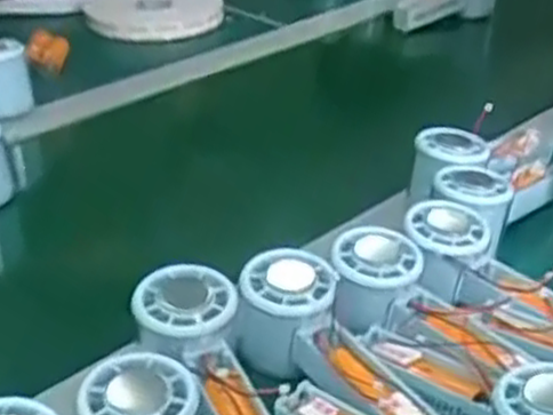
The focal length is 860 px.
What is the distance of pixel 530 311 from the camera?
51.6 centimetres

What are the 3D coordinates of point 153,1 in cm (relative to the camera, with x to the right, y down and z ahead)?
(-14.5, -24.5, 106.5)

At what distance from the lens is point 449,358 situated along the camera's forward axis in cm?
47.9

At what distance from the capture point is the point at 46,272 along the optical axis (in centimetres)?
136.2

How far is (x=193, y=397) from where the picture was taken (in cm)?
42.2

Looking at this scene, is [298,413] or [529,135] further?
[529,135]

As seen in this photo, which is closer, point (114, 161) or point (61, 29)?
point (61, 29)

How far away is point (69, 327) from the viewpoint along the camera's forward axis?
1436 mm

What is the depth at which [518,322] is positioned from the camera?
0.510 m

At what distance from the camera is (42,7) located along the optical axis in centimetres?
107.3

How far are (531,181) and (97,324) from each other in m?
0.947

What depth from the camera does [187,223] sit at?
1.382 metres

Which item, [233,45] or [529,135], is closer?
[529,135]

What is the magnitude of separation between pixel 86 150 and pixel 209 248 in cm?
26.6

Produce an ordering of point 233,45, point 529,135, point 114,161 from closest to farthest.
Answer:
point 529,135 < point 233,45 < point 114,161

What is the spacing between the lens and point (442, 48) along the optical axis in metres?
1.172

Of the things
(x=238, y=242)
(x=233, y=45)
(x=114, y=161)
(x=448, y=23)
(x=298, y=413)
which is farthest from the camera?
(x=238, y=242)

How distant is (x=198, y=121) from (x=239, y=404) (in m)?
0.893

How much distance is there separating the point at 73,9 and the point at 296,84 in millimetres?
338

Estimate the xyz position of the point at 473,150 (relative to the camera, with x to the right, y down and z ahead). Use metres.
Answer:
(0.151, -0.044, 0.653)

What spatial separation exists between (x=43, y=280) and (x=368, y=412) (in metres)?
1.011

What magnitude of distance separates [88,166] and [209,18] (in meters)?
0.329

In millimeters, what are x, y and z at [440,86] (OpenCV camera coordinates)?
(239, -176, 1249)
